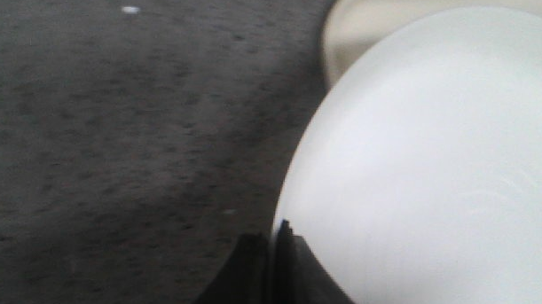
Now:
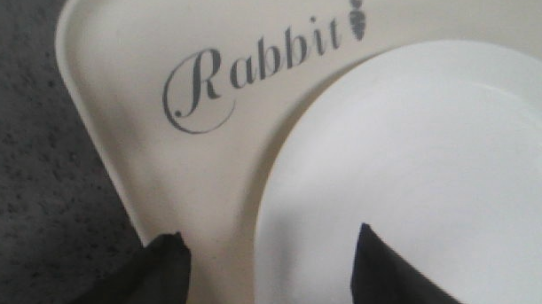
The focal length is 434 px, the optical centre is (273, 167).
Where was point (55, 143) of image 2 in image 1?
[289, 106]
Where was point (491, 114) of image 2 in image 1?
out of view
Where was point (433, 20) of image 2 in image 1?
out of view
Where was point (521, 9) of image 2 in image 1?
out of view
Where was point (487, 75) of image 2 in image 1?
out of view
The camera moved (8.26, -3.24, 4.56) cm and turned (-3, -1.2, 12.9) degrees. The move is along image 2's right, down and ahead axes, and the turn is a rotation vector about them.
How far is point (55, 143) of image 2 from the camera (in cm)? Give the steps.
Match in image 1: (289, 106)
Lens distortion: small
Without the rotation = (289, 106) rotated by (3, 1.2, -12.9) degrees = (281, 80)
Disparity in x = 281 - 55 = 226 px
Pixels from centre = 281 - 273 = 8 px
Depth = (focal length · move right - pixels from centre · move ahead) / disparity = (434 · 8.26 - 8 · 4.56) / 226 = (3584.84 - 36.48) / 226 = 3548.36 / 226 = 15.7 cm
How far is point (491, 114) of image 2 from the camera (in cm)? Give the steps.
Match in image 1: out of view, so can't triangulate
Depth ≈ 20.0 cm
